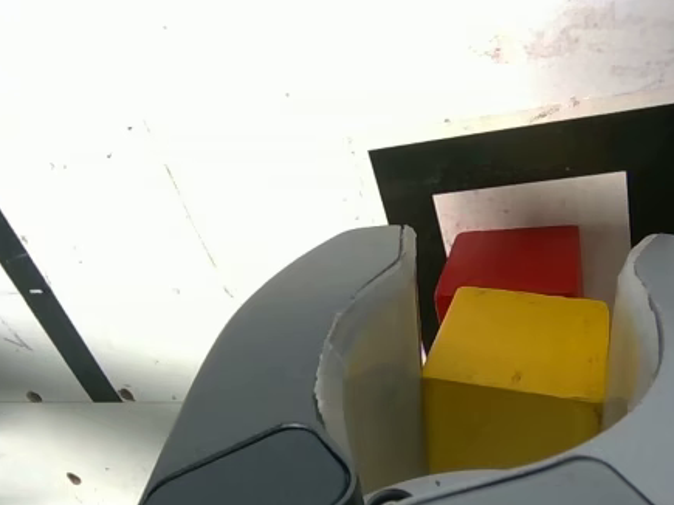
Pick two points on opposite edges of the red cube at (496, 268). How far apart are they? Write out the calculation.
Physical size ≈ 4.2 cm
Edges: (440, 278), (579, 254)
Size in the image = √((579 − 440)² + (278 − 254)²) = 141 px
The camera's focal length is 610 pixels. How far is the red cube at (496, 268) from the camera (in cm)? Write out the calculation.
Depth = focal length × physical size / size in the image = 610 × 4.2 / 141 = 18.2 cm
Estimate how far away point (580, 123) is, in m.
0.177
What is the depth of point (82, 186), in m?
0.236
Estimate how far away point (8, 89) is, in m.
0.220
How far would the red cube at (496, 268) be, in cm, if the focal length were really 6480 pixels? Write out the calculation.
Depth = focal length × physical size / size in the image = 6480 × 4.2 / 141 = 193.0 cm
